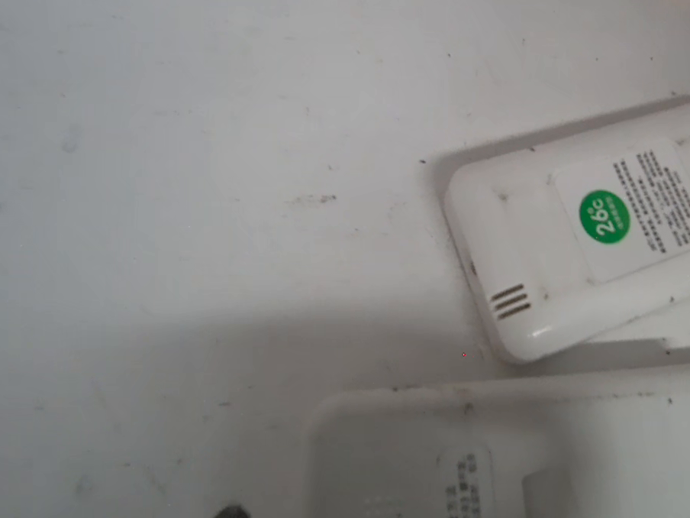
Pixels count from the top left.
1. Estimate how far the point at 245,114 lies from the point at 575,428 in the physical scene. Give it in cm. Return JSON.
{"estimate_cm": 12.3}
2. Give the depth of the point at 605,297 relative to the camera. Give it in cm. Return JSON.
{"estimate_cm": 12.5}
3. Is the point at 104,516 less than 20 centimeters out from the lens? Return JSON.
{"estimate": true}
